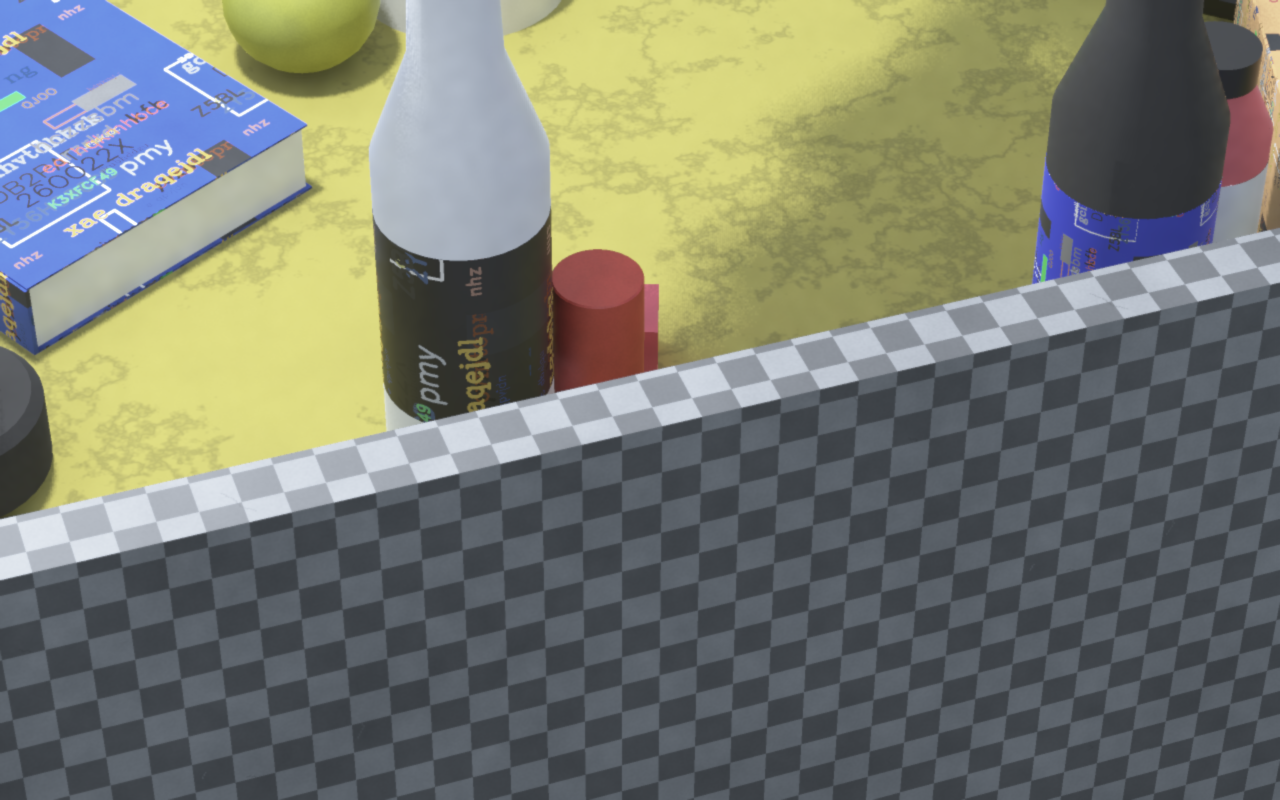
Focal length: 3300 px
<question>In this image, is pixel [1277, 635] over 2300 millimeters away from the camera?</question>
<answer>nope</answer>
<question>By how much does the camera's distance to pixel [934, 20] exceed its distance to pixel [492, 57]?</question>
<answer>around 332 millimeters</answer>
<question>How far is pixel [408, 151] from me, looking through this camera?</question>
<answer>around 1067 millimeters</answer>
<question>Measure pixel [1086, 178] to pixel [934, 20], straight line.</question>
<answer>around 301 millimeters</answer>
